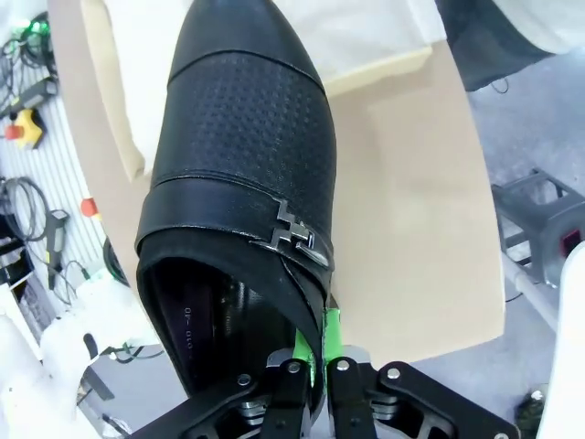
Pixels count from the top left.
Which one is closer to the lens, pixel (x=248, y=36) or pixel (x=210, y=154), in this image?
pixel (x=210, y=154)

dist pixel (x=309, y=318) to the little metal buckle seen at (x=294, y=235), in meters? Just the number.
0.031

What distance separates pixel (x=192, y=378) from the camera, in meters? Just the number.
0.126

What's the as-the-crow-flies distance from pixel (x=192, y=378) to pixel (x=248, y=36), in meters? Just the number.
0.158

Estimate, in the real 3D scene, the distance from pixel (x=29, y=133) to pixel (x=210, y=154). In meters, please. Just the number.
0.795

